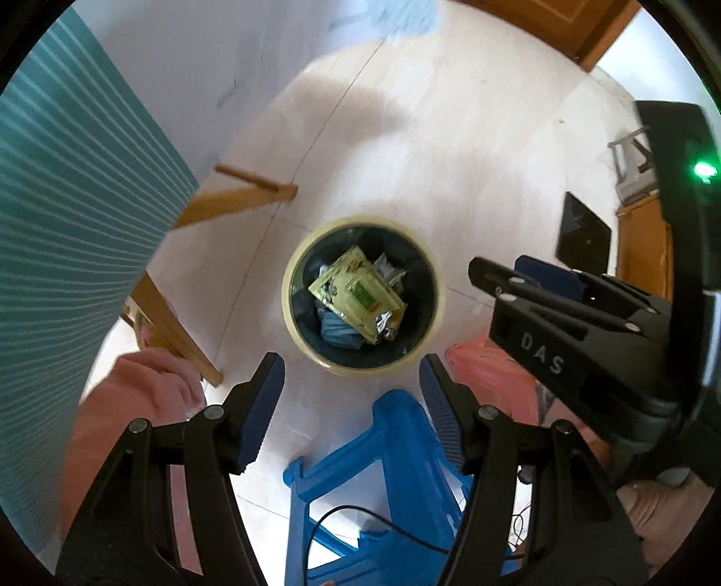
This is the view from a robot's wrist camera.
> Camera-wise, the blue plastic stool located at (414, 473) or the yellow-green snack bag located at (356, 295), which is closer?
the blue plastic stool
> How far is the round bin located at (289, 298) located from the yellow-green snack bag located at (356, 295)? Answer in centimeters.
~15 cm
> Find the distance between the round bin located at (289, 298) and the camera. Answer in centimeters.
~43 cm
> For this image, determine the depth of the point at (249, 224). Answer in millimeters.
~731 mm
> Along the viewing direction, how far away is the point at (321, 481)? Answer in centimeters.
~47 cm
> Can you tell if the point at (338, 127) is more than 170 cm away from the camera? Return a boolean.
false
